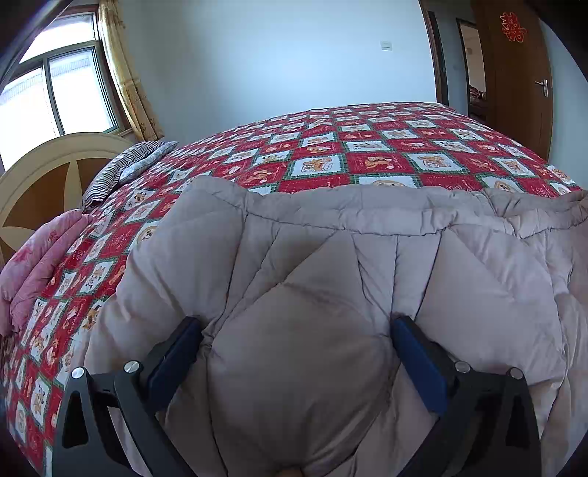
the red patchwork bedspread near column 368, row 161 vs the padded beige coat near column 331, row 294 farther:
The red patchwork bedspread
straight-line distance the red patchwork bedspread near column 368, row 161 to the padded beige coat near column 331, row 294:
285 mm
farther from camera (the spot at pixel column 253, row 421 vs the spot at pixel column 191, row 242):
The spot at pixel column 191, row 242
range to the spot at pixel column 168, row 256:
107 mm
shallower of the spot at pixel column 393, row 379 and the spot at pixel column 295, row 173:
The spot at pixel column 393, row 379
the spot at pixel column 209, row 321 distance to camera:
107 mm
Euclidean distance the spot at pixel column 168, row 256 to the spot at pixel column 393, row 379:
126 mm
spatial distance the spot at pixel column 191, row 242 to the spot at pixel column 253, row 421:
94 mm
